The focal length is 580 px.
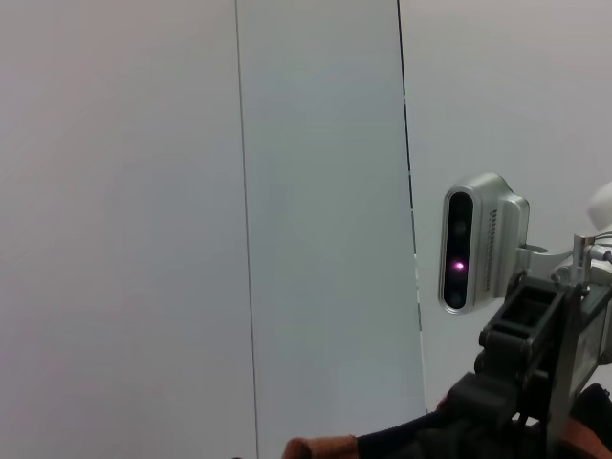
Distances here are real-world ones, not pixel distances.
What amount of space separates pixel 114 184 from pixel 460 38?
23.72 inches

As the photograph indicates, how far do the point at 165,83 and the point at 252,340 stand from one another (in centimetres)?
26.9

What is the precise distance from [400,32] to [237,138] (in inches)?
17.54

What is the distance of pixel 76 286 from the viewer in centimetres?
45.1

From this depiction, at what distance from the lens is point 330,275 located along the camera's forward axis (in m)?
0.723

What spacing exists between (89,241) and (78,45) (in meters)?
0.157

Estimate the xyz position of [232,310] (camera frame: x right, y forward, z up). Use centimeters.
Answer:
(-6.7, 58.3, -7.8)

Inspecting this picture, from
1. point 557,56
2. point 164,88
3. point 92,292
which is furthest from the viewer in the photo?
point 557,56

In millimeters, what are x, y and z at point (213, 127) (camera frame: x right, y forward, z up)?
(-86, 583, 105)

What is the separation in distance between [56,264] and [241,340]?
21.2 cm

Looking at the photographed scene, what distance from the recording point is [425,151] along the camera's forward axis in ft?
2.968

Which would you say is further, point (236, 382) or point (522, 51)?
point (522, 51)

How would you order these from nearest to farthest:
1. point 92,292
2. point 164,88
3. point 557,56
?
point 92,292 < point 164,88 < point 557,56

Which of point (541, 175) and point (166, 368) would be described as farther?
point (541, 175)

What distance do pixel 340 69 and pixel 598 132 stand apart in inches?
13.68

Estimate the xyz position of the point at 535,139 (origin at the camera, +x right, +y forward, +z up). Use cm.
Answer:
(32.6, 81.4, 12.9)

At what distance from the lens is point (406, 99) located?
0.920 m

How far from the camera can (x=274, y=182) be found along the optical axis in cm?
65.2

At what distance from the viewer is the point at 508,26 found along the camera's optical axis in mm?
833

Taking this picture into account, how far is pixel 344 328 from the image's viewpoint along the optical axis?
2.424 feet

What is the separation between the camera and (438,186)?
0.894 m

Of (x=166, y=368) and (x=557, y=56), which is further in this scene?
(x=557, y=56)

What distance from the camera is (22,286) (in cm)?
42.0
